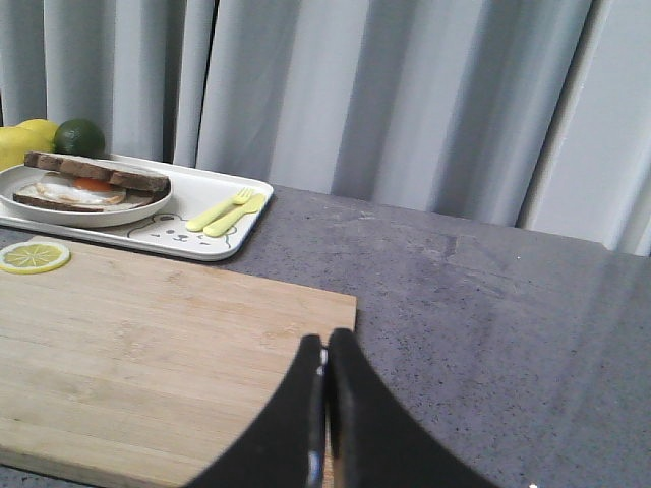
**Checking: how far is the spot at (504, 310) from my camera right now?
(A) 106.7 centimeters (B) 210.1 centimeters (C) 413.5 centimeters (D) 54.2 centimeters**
(D)

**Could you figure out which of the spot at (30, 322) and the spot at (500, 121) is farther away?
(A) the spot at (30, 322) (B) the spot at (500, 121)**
(B)

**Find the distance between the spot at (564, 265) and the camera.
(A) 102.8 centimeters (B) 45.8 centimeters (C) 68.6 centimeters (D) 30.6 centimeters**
(C)

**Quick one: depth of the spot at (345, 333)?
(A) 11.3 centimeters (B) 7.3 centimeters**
(A)

